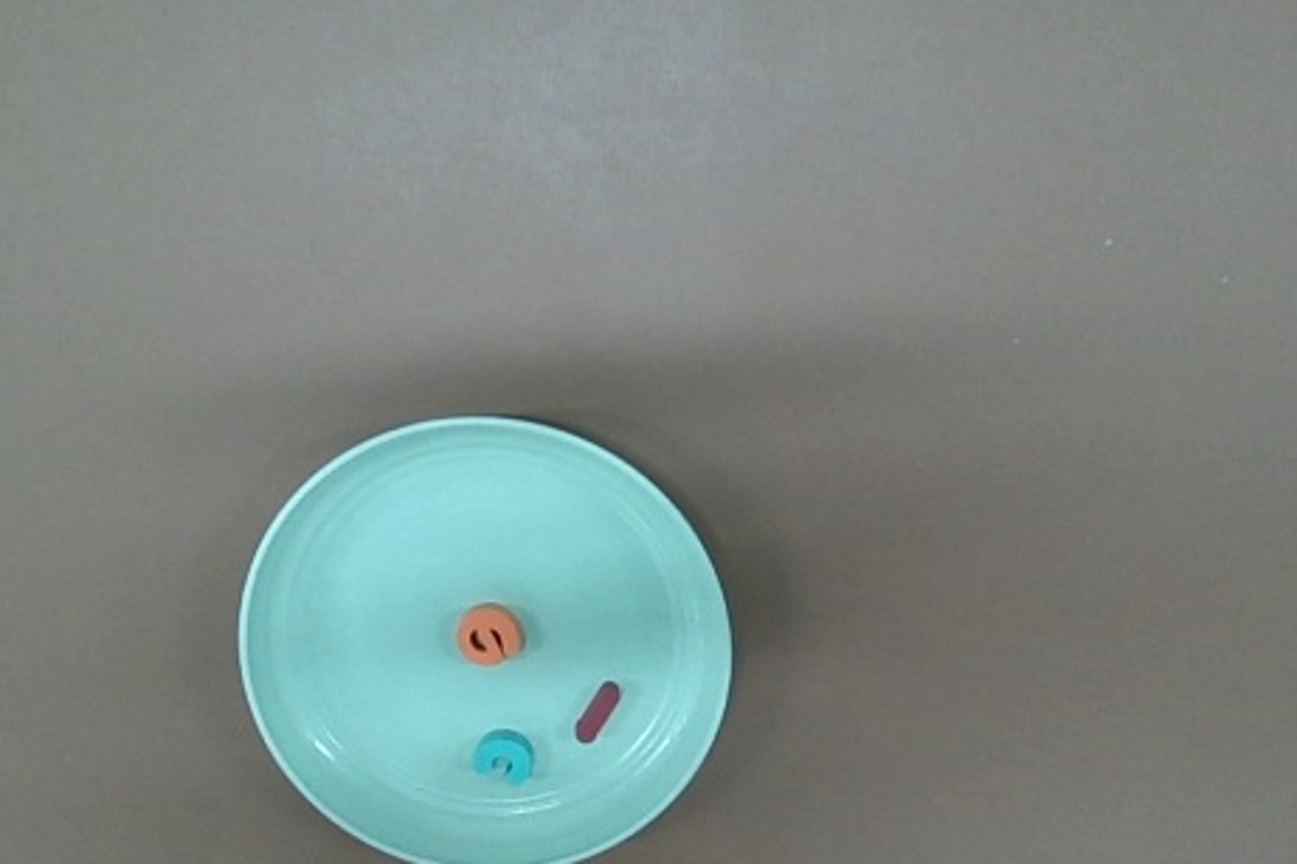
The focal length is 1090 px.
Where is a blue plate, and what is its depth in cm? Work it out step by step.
Location: (451, 761)
Edges: (240, 645), (730, 645)
Size in pixels = 730 - 240 = 490 px
Physical size ≈ 19.6 cm
Depth = focal length * physical size / size in pixels = 1090 * 19.6 / 490 = 43.6 cm
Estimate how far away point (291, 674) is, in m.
0.451
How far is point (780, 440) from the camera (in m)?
0.438
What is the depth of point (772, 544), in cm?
44.9
